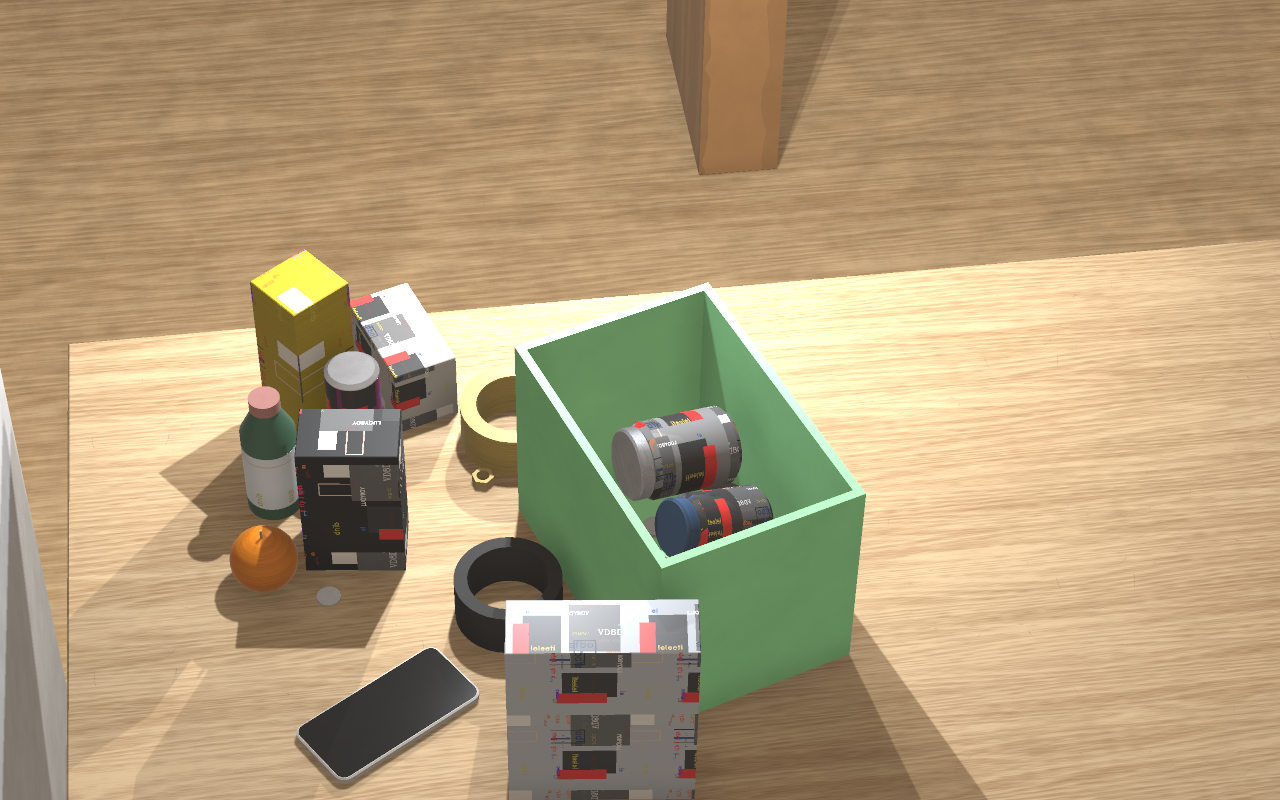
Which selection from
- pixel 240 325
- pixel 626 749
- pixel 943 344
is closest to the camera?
pixel 626 749

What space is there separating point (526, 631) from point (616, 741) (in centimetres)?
14.3

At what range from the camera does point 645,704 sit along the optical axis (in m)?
2.392

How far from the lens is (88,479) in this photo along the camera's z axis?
2751mm

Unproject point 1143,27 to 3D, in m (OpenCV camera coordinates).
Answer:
(0.832, -0.615, 4.638)

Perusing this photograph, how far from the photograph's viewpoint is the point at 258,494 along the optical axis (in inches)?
106.07

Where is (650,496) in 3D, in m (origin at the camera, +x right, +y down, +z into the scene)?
(0.010, 0.089, 2.591)

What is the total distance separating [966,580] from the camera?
2.675 metres

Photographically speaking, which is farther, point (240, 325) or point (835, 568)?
point (240, 325)

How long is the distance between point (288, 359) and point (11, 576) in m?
0.405

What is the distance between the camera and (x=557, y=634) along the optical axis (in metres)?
2.357

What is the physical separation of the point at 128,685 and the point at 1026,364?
3.171 ft

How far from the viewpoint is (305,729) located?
8.294 ft

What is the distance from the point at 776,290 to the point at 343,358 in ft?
1.679

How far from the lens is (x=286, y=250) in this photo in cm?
422.6

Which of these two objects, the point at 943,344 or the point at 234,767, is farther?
the point at 943,344

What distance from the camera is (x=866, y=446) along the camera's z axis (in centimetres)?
279.7
